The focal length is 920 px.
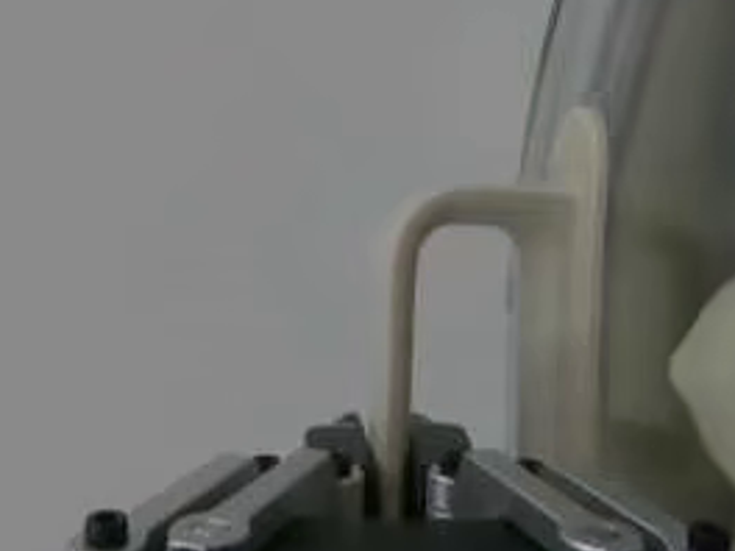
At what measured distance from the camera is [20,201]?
516mm

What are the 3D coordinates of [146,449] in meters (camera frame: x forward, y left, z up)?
(0.513, 0.123, -0.096)

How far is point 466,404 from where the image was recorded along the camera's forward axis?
1.742 feet

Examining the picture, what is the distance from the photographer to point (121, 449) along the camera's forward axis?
51.2 cm

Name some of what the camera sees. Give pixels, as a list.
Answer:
- cream plastic bar handle [402,310]

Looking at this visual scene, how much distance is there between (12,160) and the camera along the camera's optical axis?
20.30 inches

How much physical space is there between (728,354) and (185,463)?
0.335 metres

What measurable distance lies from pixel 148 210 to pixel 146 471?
5.73 inches

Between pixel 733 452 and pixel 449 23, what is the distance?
0.334 metres

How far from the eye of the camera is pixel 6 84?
51.6 cm

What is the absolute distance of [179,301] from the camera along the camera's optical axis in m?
0.518

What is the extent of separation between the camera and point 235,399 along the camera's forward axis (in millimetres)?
517

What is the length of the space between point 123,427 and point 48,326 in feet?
0.231

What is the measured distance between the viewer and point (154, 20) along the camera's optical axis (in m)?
0.519

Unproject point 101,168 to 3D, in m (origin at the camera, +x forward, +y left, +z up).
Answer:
(0.518, 0.153, 0.062)
